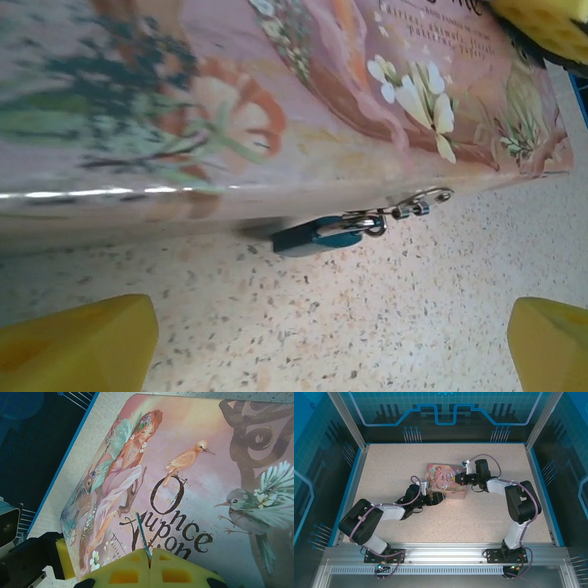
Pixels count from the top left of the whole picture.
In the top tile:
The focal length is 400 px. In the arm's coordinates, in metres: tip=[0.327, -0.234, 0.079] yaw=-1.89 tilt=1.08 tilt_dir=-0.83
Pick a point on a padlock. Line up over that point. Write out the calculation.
Padlock: at (310, 233)
Spot straight below the gripper: (203, 323)
Error right in the image ≈ 0.021 m
Error up in the image ≈ 0.029 m
Image right, in the arm's axes = (cos(yaw), sin(yaw)) = (cos(-1.89), sin(-1.89)) = (-0.314, -0.949)
Image up, in the arm's axes = (-sin(yaw), cos(yaw)) = (0.949, -0.314)
Move = error right × image right + error up × image up = 0.021 × (-0.314, -0.949) + 0.029 × (0.949, -0.314) = (0.021, -0.029) m
Goal = tip + move = (0.327, -0.234) + (0.021, -0.029) = (0.348, -0.263) m
Length of the move = √(0.021² + (-0.029)²) = 0.036 m
Lined up before the move (within 0.02 m)? 0.036 ≥ 0.02, so no
